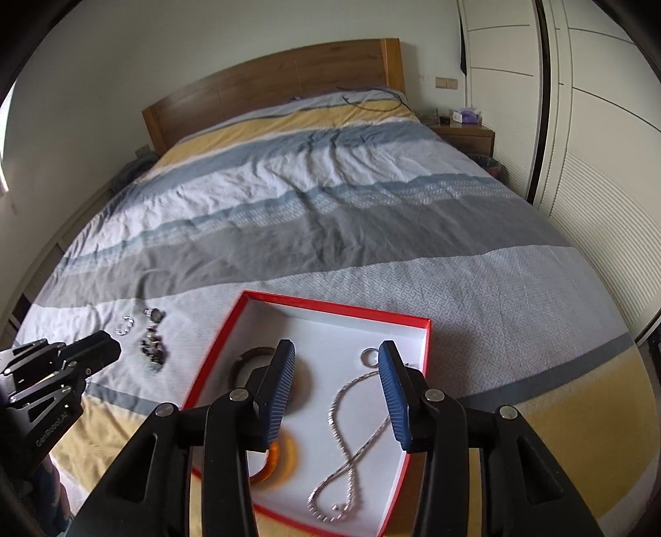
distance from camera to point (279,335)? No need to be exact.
Approximately 274 mm.
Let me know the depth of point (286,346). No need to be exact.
Approximately 111 mm.
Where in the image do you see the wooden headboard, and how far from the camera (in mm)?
(273,91), 1260 mm
